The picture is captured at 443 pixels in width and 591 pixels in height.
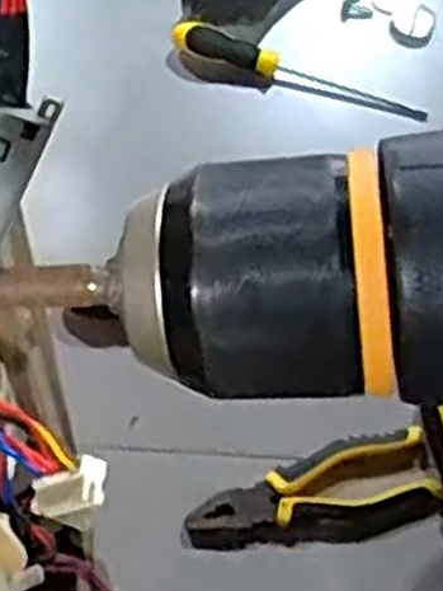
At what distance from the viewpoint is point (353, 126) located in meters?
0.931

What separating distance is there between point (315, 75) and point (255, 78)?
0.186 ft

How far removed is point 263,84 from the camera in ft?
3.079

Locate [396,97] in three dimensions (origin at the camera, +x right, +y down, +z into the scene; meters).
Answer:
(0.164, -0.185, 0.931)

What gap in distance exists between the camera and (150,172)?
2.942 ft

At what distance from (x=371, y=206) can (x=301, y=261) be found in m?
0.015

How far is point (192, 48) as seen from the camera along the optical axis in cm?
93.5

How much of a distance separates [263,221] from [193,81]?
782 mm

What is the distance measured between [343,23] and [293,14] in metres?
0.049

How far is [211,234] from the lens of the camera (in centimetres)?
17.5

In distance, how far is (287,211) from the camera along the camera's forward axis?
0.174 m

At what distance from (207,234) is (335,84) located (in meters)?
0.793

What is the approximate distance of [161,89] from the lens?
0.924m

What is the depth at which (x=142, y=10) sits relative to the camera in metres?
0.973

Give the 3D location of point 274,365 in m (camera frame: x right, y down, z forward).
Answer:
(0.009, 0.011, 0.175)

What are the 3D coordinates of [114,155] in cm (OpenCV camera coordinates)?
(-9.6, -12.6, 89.3)

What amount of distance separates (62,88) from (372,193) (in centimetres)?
78.4

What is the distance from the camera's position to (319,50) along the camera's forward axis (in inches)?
37.17
